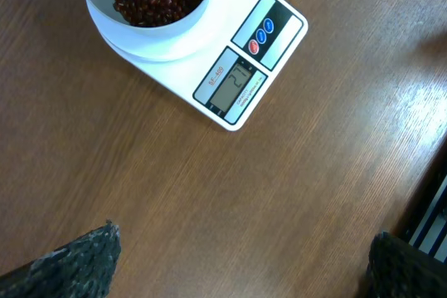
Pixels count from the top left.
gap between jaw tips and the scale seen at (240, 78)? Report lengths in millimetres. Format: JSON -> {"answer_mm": 227}
